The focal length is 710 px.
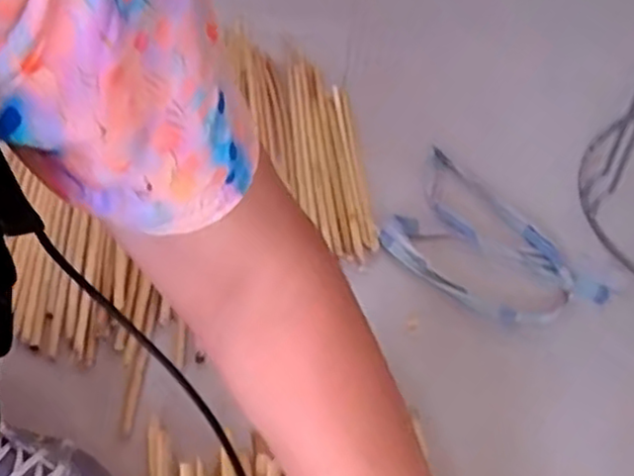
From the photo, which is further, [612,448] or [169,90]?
[612,448]

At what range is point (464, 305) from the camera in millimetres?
671

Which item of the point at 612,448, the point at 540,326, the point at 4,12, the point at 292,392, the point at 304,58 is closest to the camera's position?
the point at 4,12

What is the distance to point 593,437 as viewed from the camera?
59.4cm

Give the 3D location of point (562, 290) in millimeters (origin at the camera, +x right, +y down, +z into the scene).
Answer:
(239, 51, 687)

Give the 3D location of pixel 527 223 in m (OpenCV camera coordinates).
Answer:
(0.218, -0.015, 0.735)

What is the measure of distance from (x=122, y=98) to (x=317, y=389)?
6.67 inches

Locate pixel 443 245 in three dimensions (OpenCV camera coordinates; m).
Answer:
(0.128, 0.008, 0.716)

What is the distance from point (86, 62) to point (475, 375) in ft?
1.646

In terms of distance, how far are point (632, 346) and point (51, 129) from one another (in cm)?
56.7

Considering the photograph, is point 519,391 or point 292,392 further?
point 519,391

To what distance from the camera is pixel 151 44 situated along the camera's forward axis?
239 millimetres

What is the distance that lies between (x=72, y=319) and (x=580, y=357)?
0.456m

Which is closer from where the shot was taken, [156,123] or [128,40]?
[128,40]

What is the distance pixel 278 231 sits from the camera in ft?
1.100

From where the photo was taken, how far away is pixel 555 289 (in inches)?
27.13

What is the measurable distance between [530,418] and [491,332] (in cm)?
8.6

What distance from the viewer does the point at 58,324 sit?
64.3 centimetres

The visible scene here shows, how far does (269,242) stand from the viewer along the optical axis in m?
0.332

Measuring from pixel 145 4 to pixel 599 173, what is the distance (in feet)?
2.070

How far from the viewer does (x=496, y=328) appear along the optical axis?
0.659m

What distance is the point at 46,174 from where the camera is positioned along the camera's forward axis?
29.2 cm

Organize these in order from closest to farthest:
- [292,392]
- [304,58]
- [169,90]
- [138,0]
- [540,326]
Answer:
1. [138,0]
2. [169,90]
3. [292,392]
4. [540,326]
5. [304,58]
